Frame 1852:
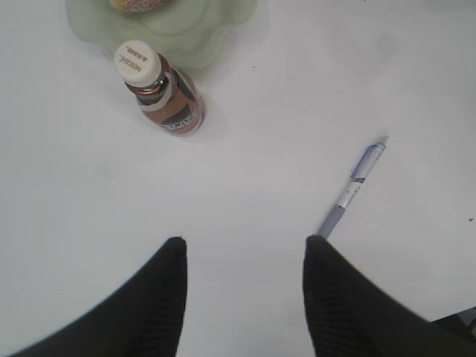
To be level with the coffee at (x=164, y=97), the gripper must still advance 21 cm.
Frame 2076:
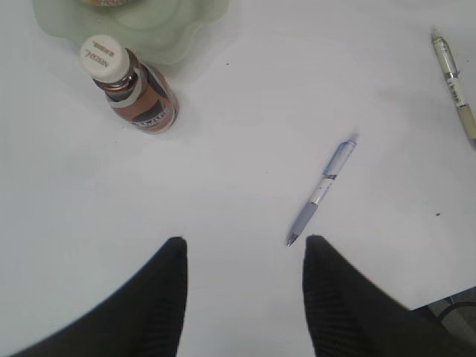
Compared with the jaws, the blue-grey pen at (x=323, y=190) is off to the right.
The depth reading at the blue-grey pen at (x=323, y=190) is 41 cm.
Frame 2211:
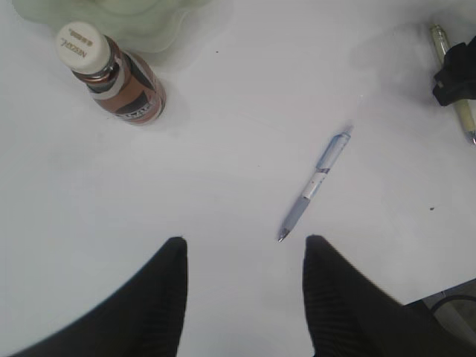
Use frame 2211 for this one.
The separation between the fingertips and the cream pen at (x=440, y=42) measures 41 cm.
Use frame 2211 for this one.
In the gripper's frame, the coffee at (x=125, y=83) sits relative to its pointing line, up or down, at 3 cm up.
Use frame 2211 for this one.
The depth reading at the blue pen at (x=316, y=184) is 40 cm.
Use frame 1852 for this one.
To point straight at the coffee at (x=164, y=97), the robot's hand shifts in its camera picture up.
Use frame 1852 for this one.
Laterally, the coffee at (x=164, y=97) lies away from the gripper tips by 7 cm to the left.
